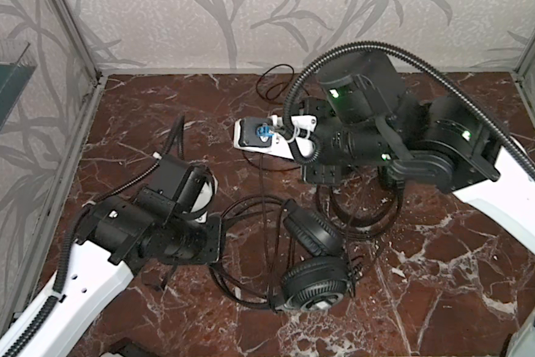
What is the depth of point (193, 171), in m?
0.59
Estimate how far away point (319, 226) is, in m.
0.65
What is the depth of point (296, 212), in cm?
69.8
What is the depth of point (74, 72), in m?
1.20
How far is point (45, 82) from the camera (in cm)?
106.0
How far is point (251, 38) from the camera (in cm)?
119.7
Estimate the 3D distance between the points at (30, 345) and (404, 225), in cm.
72.0
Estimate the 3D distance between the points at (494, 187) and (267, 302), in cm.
37.8
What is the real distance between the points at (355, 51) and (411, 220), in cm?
62.7
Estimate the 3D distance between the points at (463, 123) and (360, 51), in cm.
11.6
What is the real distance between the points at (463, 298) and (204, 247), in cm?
52.3
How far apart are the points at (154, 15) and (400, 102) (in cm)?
86.7
